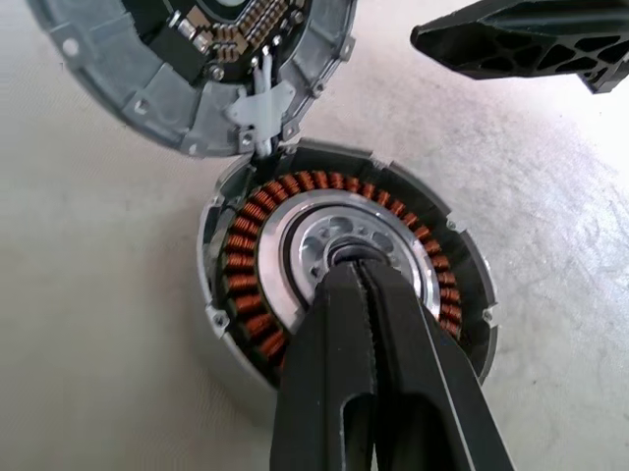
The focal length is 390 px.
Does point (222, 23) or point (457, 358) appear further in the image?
point (222, 23)

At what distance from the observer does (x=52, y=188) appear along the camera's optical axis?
0.369 ft

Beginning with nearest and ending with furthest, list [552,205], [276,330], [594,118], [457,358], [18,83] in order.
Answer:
[457,358]
[276,330]
[18,83]
[552,205]
[594,118]

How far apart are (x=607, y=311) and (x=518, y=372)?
0.243 ft

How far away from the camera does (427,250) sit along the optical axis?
11.9cm

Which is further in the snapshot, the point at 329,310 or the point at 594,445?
the point at 594,445

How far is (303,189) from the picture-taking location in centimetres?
11.8

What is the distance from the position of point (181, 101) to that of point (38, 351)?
68 mm

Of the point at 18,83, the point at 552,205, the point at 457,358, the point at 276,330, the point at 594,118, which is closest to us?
the point at 457,358

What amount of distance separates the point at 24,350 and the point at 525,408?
151mm

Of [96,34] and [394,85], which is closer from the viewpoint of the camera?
[96,34]

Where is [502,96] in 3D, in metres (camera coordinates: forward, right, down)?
(0.260, 0.127, -0.096)

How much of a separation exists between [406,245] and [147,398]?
0.081m

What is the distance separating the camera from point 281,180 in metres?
0.117

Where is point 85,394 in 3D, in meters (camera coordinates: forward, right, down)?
(0.089, -0.054, 0.037)

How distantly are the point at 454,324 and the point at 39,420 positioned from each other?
0.345 ft

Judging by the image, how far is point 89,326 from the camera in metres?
0.097

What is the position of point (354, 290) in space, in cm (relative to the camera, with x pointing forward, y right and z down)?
(8.1, 0.8, 1.1)

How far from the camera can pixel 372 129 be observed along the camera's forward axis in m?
0.187

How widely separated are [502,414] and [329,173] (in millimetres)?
99

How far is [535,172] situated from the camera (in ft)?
0.725

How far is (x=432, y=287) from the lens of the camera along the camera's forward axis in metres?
0.111

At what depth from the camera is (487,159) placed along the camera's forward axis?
21.0cm
